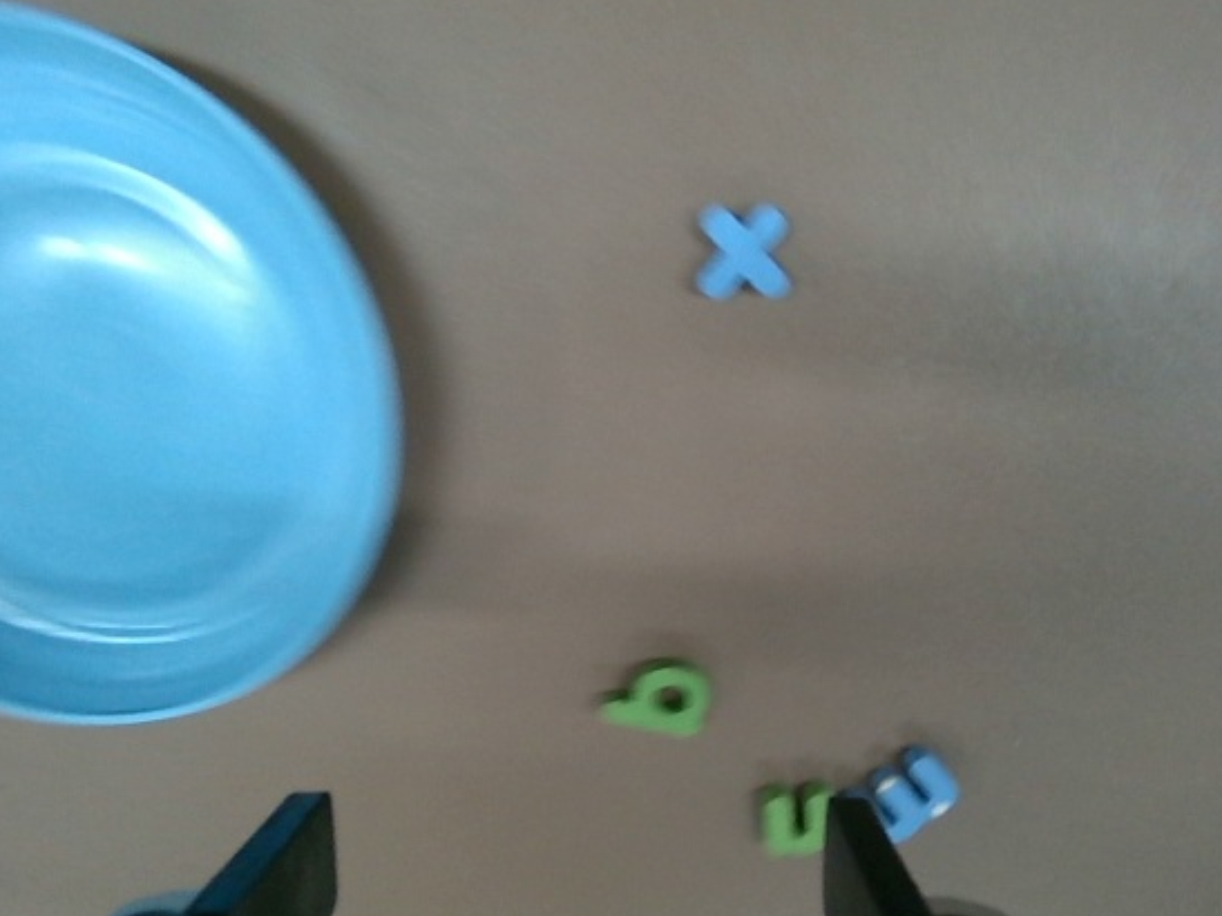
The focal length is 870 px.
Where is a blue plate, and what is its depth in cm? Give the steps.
Position in the image: (137, 378)
Opposite edges: (156, 61), (156, 718)
Span in the image = 718 - 61 = 657 px
True span ≈ 18.4 cm
Depth = focal length * true span / span in the image = 870 * 18.4 / 657 = 24.4 cm
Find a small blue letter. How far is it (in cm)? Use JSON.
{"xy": [912, 792], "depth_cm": 29.8}
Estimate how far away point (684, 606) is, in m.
0.282
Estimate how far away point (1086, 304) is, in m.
0.253
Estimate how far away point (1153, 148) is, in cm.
24.1
